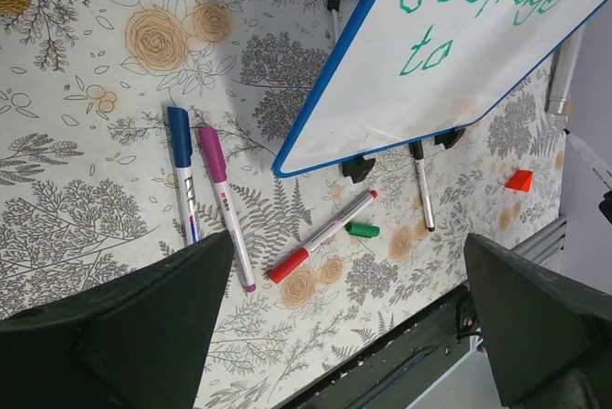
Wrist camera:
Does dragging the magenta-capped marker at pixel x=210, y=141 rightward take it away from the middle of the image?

no

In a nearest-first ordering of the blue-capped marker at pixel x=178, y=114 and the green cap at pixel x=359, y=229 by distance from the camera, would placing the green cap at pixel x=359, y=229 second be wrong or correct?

correct

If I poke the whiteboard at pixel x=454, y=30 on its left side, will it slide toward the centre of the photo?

no

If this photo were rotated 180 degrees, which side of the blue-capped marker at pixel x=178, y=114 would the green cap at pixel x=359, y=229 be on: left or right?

left

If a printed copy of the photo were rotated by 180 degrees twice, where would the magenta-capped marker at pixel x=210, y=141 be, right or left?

left

